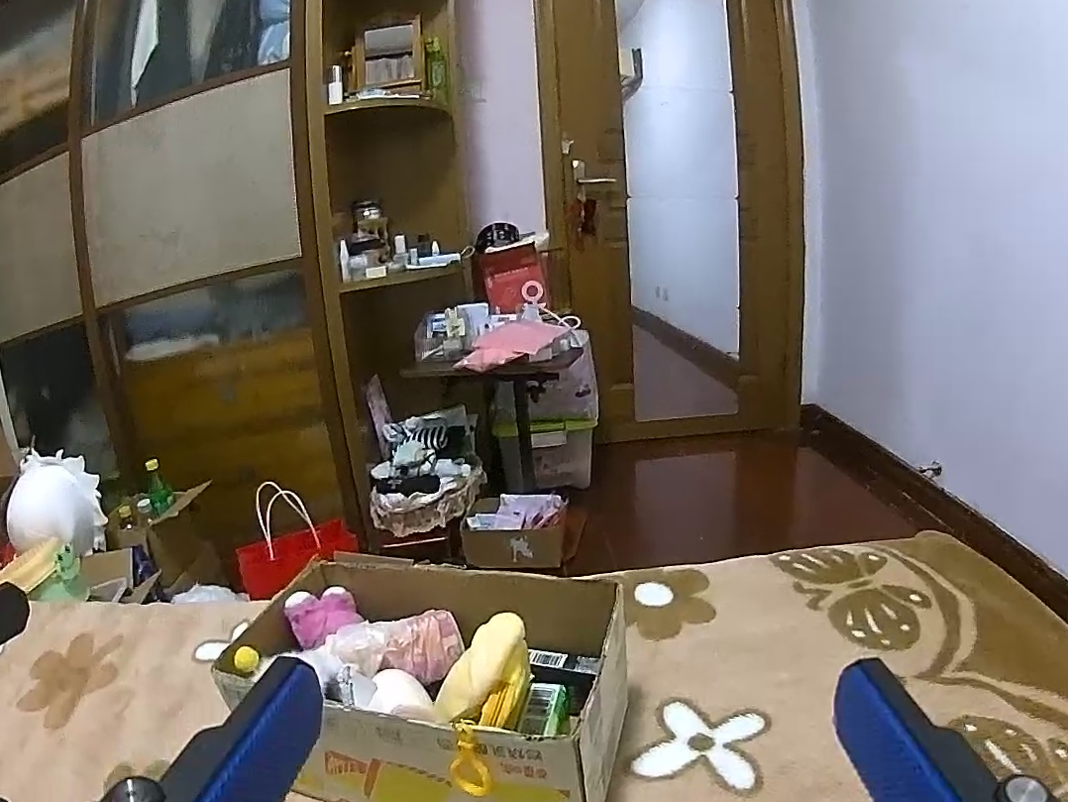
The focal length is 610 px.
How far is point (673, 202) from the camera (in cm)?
191.4
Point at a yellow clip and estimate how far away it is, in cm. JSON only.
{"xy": [469, 770], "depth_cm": 29.5}
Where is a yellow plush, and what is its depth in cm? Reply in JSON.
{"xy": [490, 671], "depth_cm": 29.9}
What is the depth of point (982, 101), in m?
1.013
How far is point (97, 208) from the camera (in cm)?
108.0
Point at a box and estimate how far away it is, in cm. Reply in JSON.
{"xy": [380, 765], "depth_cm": 31.2}
